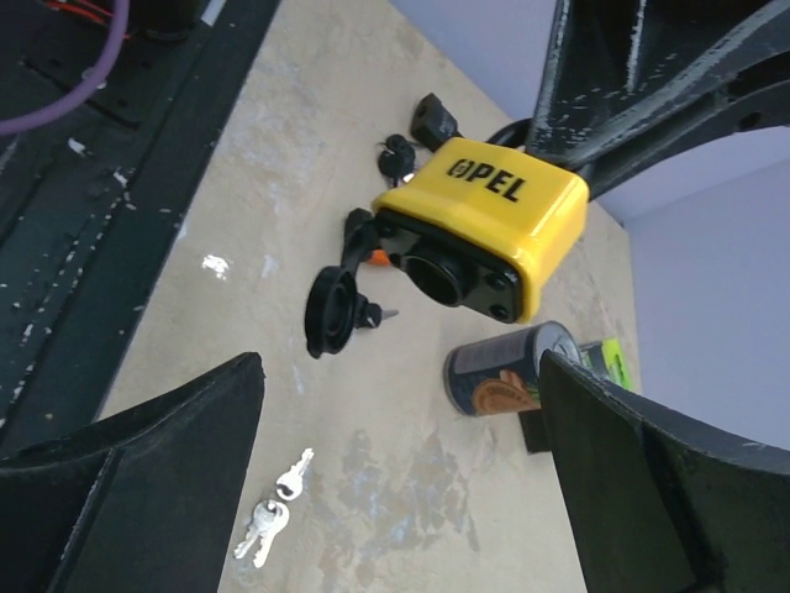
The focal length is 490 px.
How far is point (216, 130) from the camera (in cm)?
38.2
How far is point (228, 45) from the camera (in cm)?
41.2
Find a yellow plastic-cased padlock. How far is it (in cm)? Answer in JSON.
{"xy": [498, 198], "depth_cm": 11.7}
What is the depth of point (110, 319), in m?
0.298
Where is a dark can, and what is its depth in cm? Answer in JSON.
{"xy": [489, 373], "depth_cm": 43.2}
